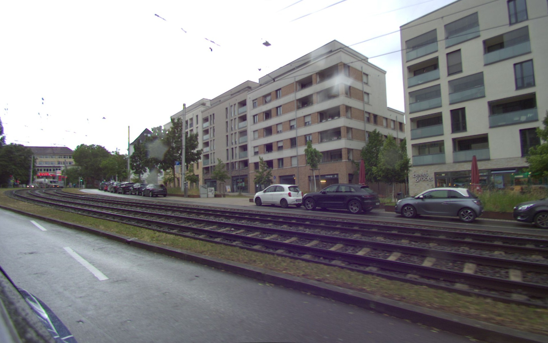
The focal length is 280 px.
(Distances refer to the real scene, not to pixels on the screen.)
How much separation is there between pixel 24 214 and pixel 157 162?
27.7 metres

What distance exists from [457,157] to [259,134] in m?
31.4

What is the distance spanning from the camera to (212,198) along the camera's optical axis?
96.2 feet

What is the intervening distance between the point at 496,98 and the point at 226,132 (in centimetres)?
4551

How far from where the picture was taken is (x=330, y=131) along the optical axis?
1655 inches

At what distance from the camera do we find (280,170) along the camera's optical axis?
47.0 meters

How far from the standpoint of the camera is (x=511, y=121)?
24820mm

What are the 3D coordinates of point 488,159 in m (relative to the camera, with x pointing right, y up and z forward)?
(20.03, 1.01, 26.04)

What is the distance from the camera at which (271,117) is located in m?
49.0

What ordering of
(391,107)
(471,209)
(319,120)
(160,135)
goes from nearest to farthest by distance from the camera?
(471,209), (160,135), (319,120), (391,107)

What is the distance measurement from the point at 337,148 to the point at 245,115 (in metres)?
23.3

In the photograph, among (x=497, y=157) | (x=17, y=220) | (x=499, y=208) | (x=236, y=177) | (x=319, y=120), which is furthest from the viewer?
(x=236, y=177)

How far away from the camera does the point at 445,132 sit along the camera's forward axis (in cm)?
2875

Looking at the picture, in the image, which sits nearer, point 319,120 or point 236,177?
point 319,120

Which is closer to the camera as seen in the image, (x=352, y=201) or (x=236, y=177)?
(x=352, y=201)

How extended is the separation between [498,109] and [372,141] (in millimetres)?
12883

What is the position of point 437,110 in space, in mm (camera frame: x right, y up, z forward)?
(17306, 6016, 29360)

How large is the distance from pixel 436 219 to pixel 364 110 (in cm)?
3121

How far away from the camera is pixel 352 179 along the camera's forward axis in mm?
46762

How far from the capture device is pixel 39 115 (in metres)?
23.1

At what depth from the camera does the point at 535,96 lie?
2535 cm

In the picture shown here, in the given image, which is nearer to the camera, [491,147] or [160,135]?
[491,147]

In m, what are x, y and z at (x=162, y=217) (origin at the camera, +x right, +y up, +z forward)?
(-4.51, -1.92, 11.95)
